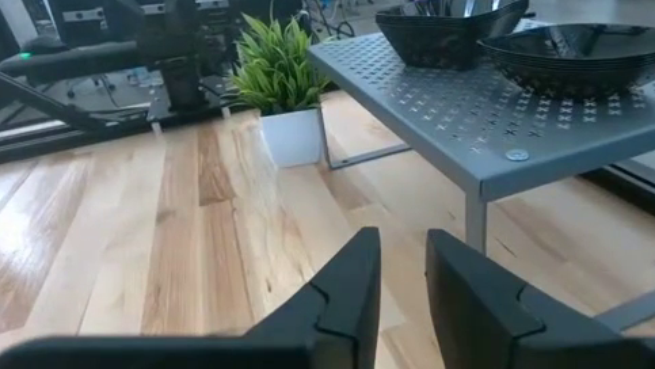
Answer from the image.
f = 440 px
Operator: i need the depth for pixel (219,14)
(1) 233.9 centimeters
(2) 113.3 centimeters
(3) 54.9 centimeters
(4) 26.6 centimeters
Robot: (3)
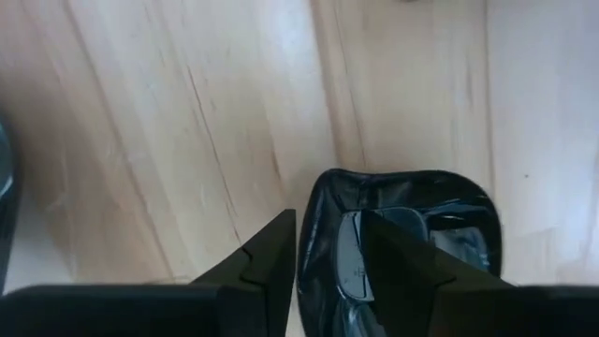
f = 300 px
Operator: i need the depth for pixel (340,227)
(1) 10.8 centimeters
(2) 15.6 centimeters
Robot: (1)
